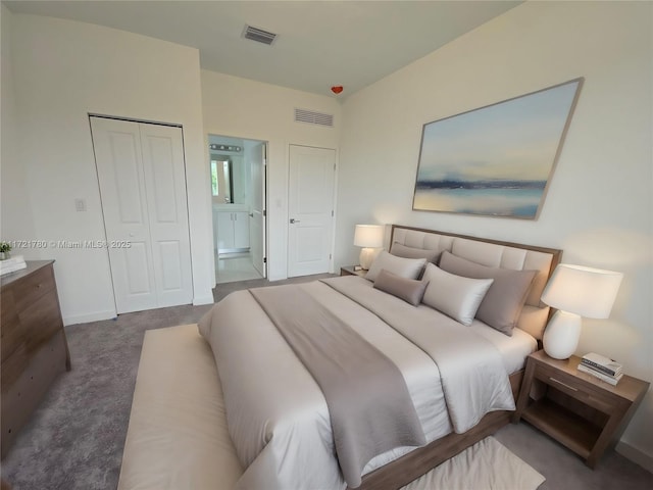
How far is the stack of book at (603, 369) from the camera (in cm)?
142.4
